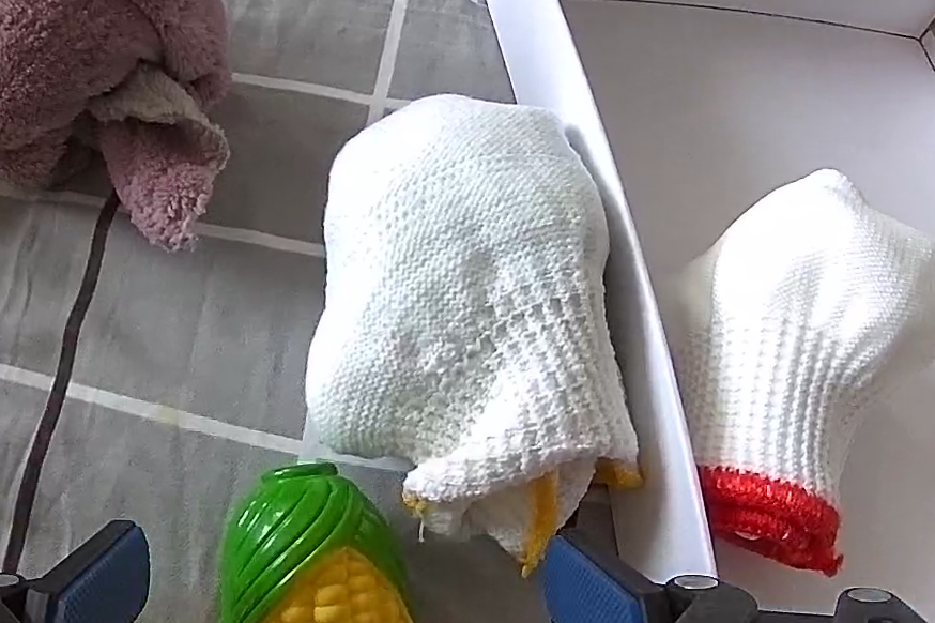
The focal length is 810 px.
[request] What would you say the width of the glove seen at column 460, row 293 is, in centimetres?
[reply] 6.5 centimetres
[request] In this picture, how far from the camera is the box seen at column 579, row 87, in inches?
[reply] 7.4 inches
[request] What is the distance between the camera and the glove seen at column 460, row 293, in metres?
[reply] 0.162 metres
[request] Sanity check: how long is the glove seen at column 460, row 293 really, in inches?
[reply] 4.0 inches
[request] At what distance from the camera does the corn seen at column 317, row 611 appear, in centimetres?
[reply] 14.7 centimetres
